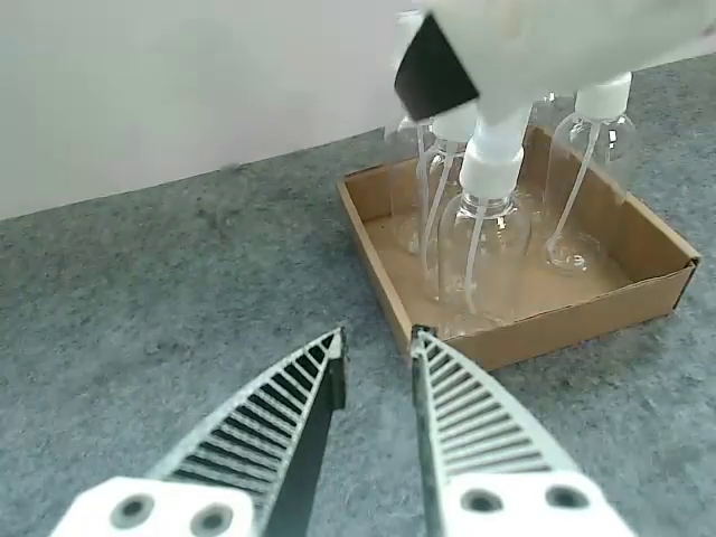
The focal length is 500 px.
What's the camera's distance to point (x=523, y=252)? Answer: 10.0 inches
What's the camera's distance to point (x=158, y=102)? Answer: 16.0 inches
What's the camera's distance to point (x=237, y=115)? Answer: 16.8 inches
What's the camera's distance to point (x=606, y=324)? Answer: 10.6 inches
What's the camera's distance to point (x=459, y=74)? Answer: 4.7 inches
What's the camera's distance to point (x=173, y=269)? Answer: 14.4 inches
